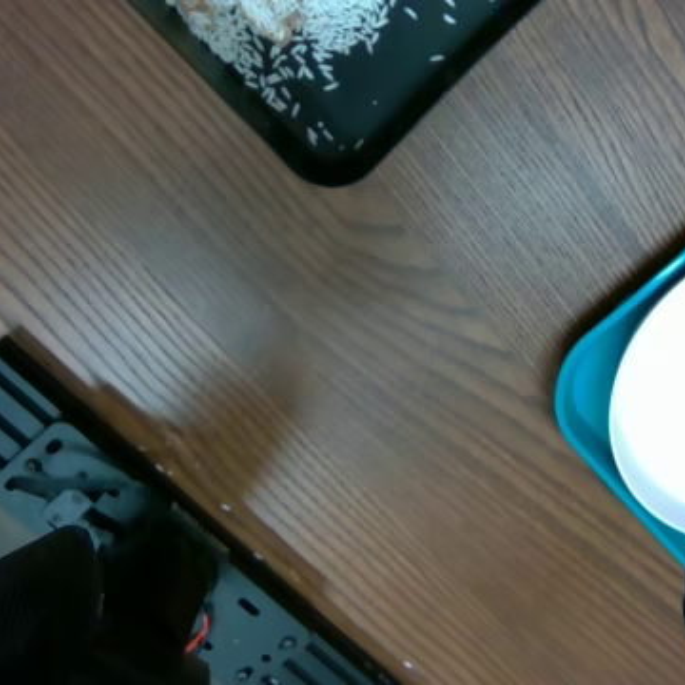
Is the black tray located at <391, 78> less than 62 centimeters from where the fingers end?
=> yes
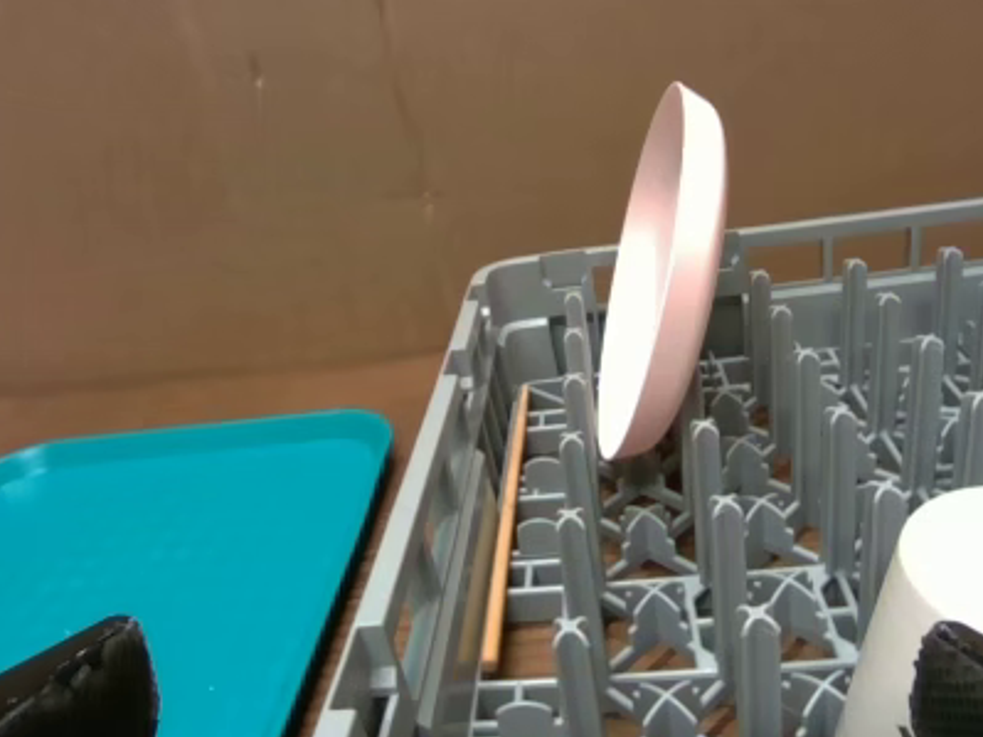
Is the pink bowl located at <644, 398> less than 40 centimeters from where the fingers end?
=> yes
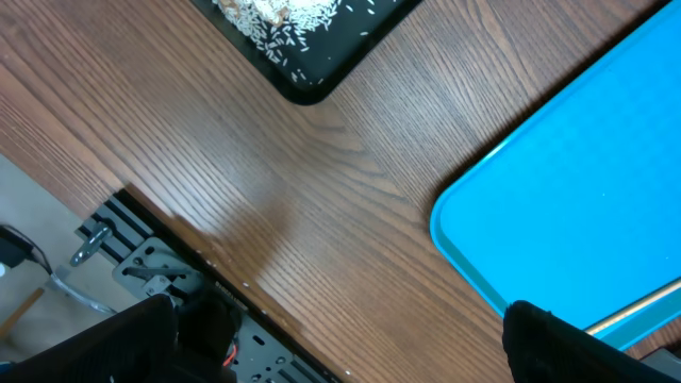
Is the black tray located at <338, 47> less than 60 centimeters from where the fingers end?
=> yes
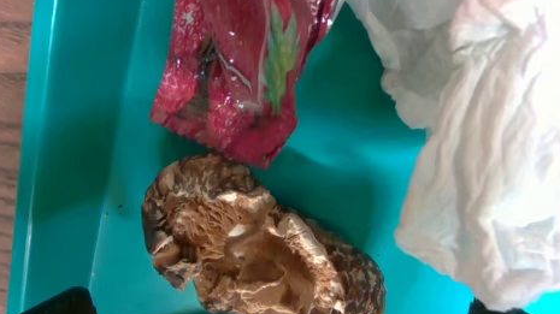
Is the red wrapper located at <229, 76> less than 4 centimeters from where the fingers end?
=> no
